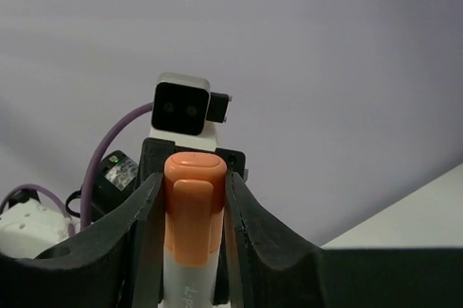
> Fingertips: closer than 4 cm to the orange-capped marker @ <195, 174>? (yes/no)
Yes
